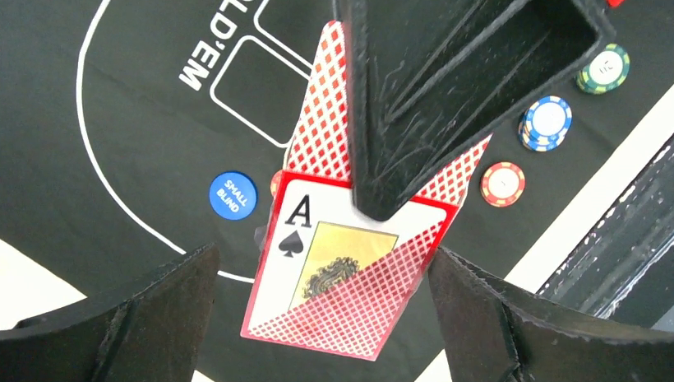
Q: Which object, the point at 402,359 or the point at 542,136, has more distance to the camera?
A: point at 402,359
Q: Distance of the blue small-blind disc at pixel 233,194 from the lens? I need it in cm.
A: 35.4
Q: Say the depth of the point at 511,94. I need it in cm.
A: 9.6
